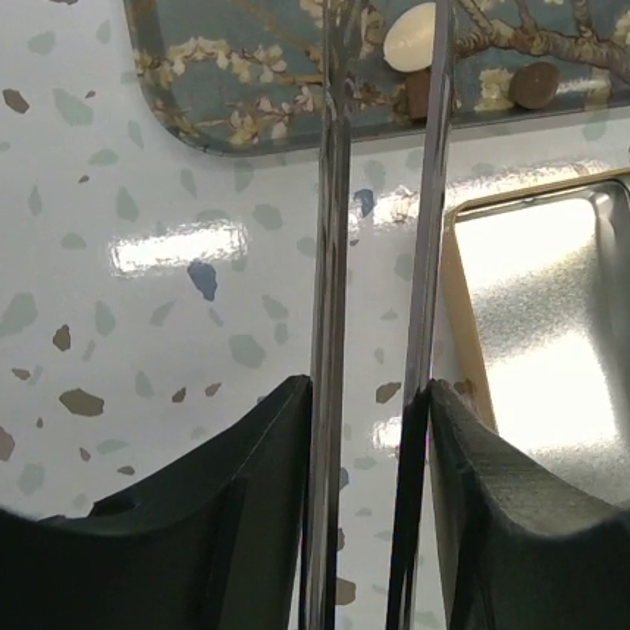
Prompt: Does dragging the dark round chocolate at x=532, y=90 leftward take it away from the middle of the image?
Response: No.

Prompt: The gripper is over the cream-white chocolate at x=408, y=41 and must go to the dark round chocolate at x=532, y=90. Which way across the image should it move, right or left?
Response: Right.

